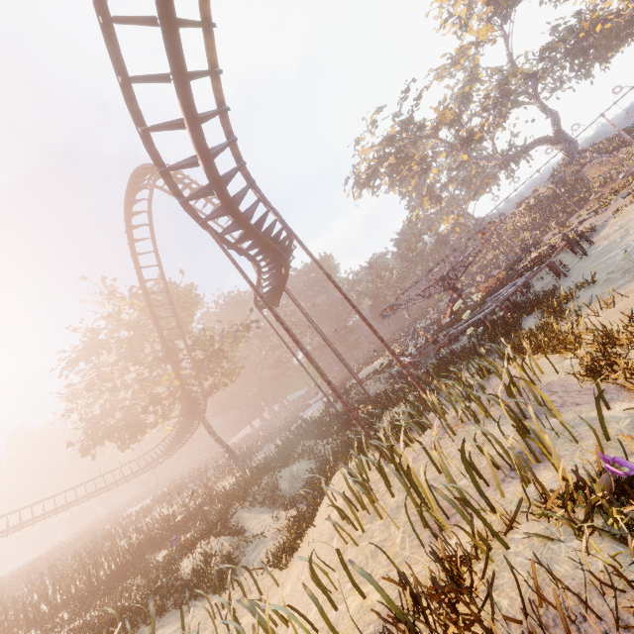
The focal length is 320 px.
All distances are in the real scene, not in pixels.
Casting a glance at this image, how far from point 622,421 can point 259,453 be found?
113 feet

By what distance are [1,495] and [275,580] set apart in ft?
358

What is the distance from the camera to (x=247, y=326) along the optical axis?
31.4 m

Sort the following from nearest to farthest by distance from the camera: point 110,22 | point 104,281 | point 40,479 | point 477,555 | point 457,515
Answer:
1. point 477,555
2. point 457,515
3. point 110,22
4. point 104,281
5. point 40,479

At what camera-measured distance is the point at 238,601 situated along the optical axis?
557 centimetres

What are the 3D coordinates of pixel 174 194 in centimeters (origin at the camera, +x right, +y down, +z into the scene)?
(-412, -354, 918)

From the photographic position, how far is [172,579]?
1052cm

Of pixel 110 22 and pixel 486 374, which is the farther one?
pixel 486 374

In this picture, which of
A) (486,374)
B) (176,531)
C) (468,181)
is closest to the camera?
(486,374)

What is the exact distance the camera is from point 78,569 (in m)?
20.1

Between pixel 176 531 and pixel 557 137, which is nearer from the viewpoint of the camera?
pixel 176 531

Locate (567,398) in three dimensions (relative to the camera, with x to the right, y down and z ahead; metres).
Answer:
(4.92, 1.61, 6.23)

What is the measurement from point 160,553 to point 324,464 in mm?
9755

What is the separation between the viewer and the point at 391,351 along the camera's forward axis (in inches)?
378

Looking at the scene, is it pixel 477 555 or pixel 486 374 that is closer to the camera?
pixel 477 555

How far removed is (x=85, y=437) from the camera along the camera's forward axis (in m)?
26.3

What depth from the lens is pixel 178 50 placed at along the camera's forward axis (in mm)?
6527

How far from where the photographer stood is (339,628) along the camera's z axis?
4168 mm

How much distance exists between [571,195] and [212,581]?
157 feet

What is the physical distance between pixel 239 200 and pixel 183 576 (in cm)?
1219

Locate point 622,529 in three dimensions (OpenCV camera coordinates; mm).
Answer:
(2858, 1987, 2965)

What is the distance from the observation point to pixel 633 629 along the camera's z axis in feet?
7.19

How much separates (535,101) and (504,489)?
56931 millimetres
